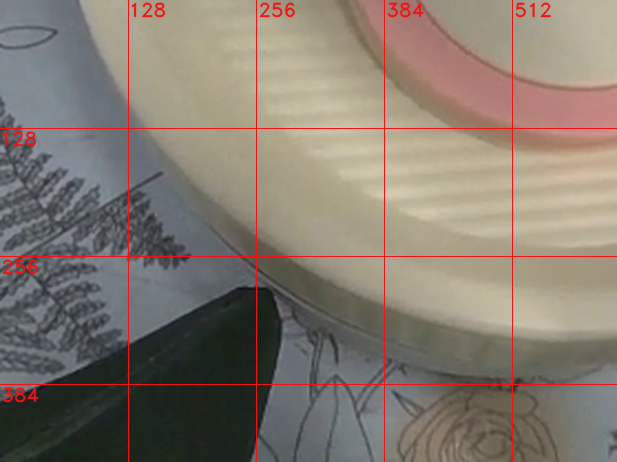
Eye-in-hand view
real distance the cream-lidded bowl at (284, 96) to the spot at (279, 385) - 6.8 centimeters.
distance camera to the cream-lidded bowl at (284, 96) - 10.8 centimeters.
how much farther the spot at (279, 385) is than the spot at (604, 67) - 6.1 centimeters.
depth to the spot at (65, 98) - 17.7 centimeters.
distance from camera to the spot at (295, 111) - 10.7 centimeters.
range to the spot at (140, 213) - 17.1 centimeters.
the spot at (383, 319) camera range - 10.3 centimeters.
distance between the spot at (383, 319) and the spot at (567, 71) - 3.4 centimeters.
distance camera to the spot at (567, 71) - 10.3 centimeters.
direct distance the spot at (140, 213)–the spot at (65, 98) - 2.4 centimeters.
